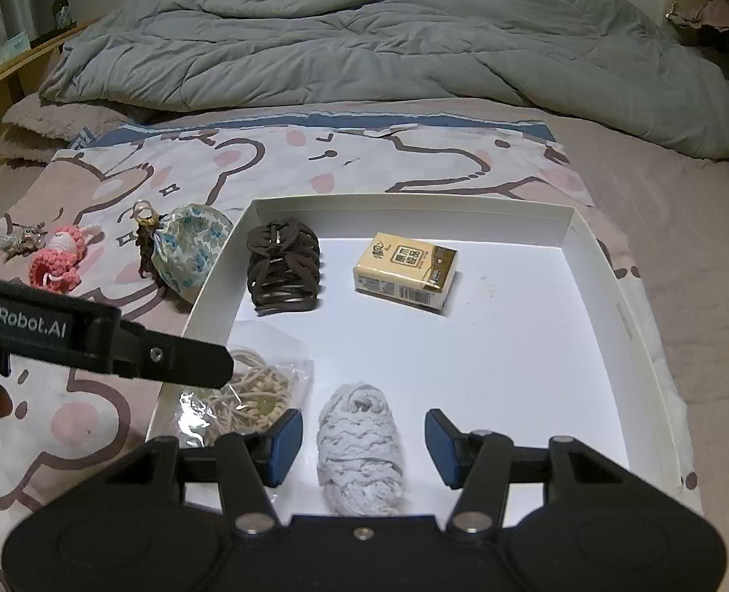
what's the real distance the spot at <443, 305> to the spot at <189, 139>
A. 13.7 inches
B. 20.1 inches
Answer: B. 20.1 inches
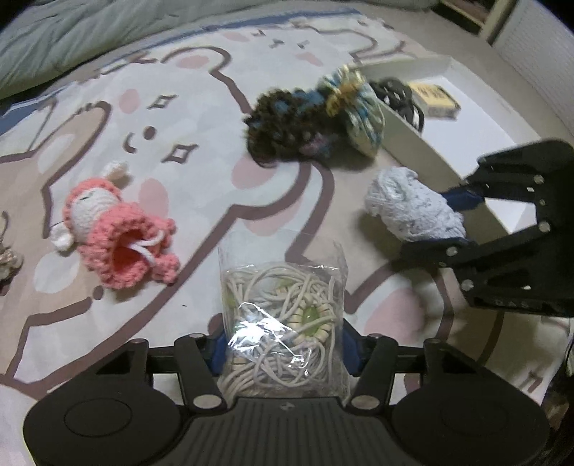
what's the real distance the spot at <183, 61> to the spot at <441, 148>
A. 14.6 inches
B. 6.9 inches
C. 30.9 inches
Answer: A. 14.6 inches
